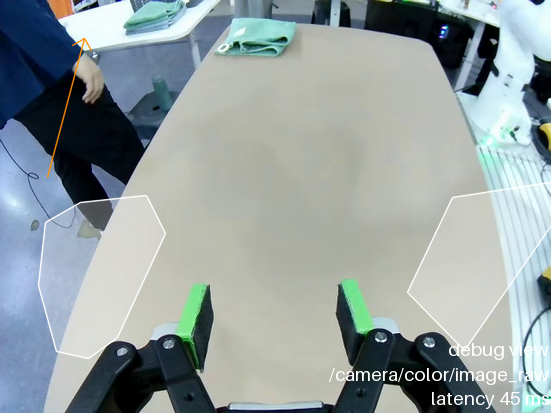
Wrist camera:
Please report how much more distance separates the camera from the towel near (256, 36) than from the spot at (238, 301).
That's about 32 centimetres.
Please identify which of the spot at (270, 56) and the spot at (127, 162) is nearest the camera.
Should be the spot at (270, 56).
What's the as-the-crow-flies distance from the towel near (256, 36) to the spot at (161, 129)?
The distance is about 35 centimetres.
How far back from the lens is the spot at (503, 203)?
I'd say 59 centimetres.
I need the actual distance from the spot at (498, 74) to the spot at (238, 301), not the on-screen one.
About 80 centimetres.
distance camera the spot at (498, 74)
Its depth is about 59 centimetres.
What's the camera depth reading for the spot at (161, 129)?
Approximately 55 centimetres.
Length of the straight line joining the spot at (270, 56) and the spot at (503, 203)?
Roughly 65 centimetres in a straight line.
